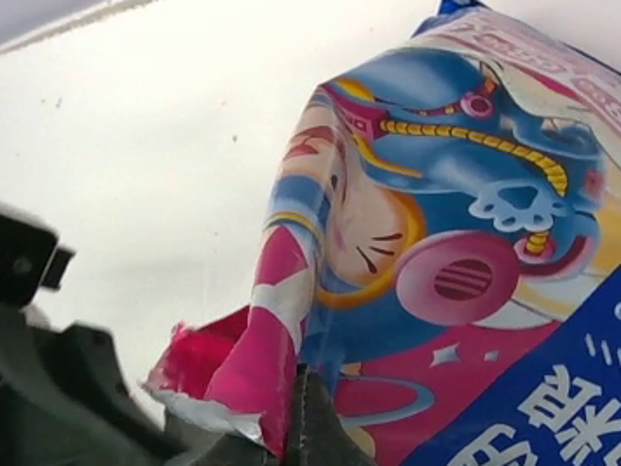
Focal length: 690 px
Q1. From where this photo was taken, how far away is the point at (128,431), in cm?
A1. 24.3 cm or so.

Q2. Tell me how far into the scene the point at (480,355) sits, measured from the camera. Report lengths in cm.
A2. It's 20.0 cm away.

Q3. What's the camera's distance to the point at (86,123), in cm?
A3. About 66.7 cm from the camera.

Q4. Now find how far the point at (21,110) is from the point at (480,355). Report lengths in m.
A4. About 0.653 m, straight-line.

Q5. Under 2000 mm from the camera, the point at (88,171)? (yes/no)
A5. yes

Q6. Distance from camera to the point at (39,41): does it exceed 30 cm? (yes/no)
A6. yes

